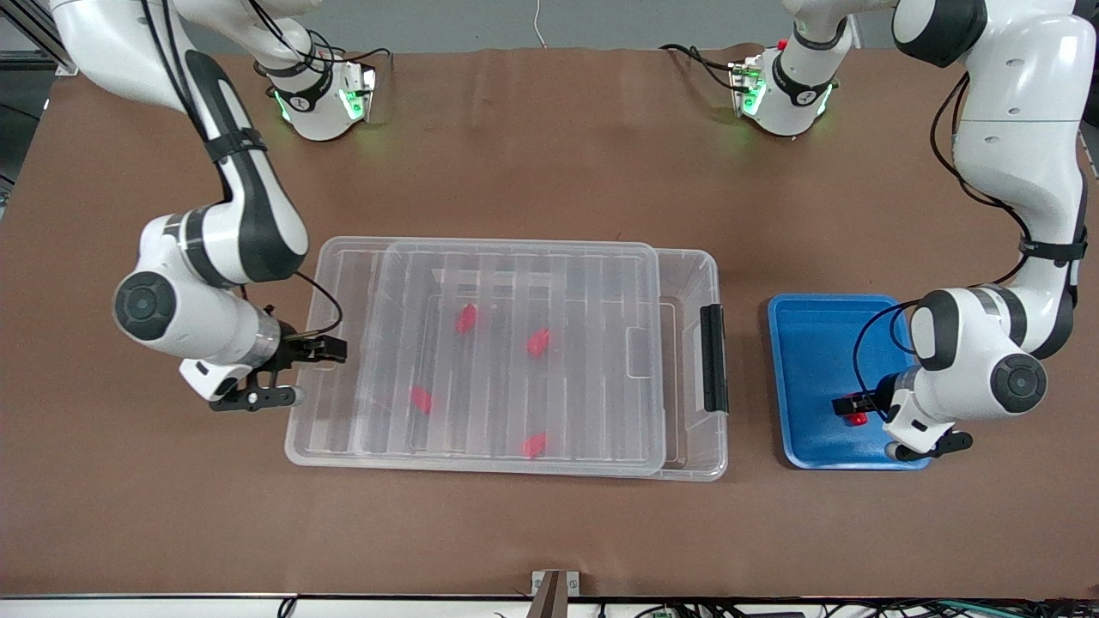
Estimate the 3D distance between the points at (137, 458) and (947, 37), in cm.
145.1
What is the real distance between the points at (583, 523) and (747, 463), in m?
0.325
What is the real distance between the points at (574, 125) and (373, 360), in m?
0.726
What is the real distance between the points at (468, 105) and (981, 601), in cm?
141.3
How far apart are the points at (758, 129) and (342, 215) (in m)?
0.977
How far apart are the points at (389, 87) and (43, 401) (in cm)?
97.9
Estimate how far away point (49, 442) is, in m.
1.062
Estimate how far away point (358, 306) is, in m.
0.950
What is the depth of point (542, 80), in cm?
134.2
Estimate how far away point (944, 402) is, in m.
0.751
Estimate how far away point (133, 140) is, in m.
1.306
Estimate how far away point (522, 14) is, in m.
2.542
